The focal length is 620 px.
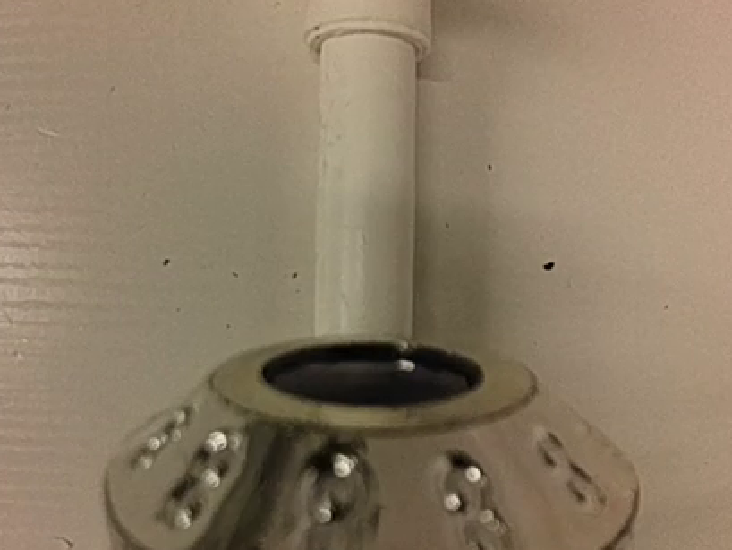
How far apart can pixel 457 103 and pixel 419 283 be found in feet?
0.191

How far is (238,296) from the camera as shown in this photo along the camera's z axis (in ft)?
0.540

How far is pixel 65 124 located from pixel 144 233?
37mm

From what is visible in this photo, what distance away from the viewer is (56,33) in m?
0.146

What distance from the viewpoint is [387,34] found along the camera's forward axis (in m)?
0.150

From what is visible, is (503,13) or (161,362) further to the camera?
(503,13)

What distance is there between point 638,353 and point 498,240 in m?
0.075

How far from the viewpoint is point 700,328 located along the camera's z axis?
227mm

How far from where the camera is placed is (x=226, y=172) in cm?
16.3

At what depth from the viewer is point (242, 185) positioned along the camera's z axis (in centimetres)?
16.5

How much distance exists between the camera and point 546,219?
199 millimetres

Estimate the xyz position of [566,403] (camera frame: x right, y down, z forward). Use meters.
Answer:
(0.069, 0.044, 0.202)

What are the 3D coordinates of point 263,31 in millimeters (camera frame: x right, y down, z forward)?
(-29, -70, 166)

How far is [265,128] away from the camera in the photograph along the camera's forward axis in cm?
16.7

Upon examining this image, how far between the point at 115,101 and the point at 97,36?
0.020m

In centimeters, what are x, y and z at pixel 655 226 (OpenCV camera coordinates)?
(11.0, -2.0, 21.7)

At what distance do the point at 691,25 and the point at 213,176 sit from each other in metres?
0.208

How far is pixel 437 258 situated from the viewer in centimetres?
18.5

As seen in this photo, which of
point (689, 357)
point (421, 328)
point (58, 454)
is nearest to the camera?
point (58, 454)

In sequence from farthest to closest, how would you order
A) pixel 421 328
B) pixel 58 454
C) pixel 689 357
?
1. pixel 689 357
2. pixel 421 328
3. pixel 58 454

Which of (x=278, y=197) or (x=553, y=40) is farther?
(x=553, y=40)

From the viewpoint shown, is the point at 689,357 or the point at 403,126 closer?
the point at 403,126

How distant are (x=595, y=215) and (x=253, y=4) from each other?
0.433 feet
